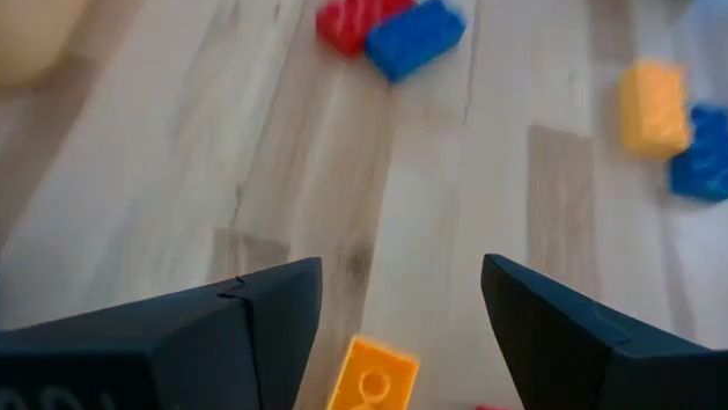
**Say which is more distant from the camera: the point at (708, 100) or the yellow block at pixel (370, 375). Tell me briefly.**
The point at (708, 100) lies farther out.

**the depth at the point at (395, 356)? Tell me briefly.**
16 cm, roughly.

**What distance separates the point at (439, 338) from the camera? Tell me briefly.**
Depth: 19 cm.

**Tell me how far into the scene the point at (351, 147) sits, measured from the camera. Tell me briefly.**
Somewhere near 22 cm.

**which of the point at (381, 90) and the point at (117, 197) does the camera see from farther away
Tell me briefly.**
The point at (381, 90) is farther.

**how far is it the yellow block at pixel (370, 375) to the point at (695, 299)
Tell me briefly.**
My estimate is 20 cm.

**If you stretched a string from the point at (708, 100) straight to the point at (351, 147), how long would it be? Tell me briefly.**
roughly 28 cm

